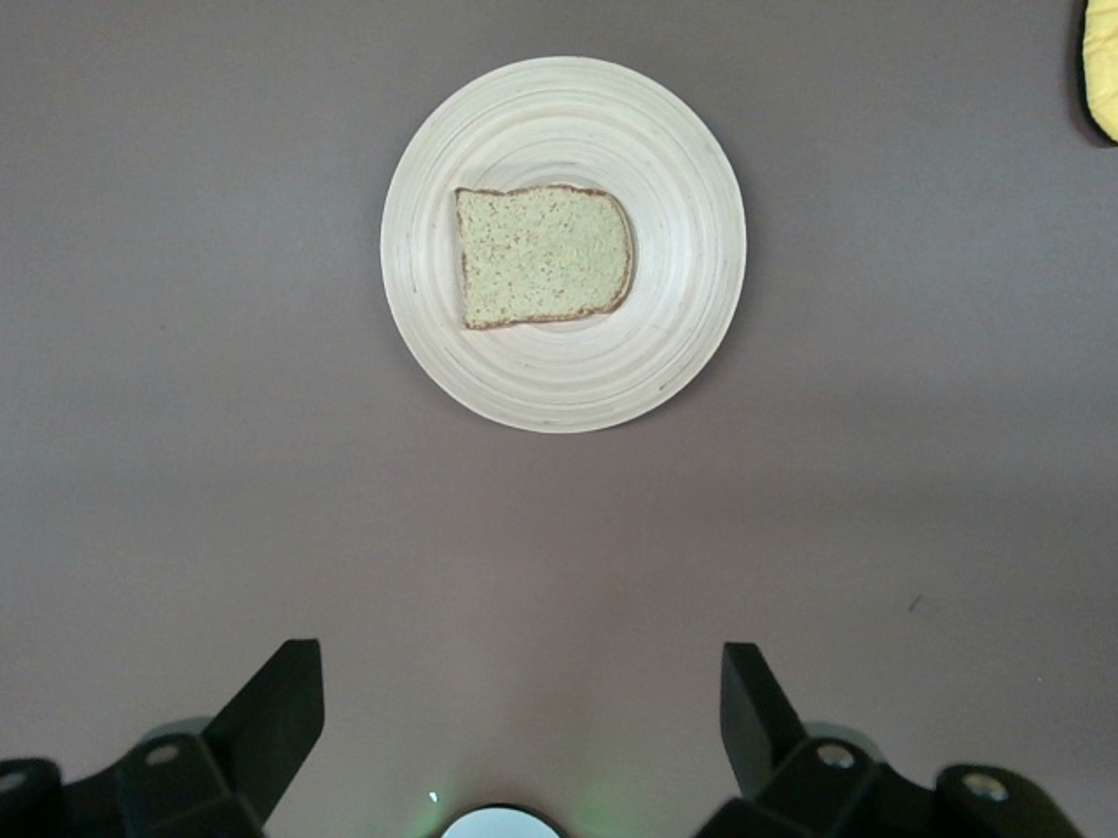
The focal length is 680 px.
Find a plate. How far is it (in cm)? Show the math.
Location: (542, 121)
Opposite edges: (563, 56), (563, 432)
Size in pixels = 432 - 56 = 376 px
Actual size ≈ 30.6 cm
Distance from the camera = focal length · actual size / size in pixels = 680 · 30.6 / 376 = 55.3 cm
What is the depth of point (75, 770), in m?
0.74
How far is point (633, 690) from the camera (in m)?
0.67
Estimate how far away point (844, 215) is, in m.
0.57
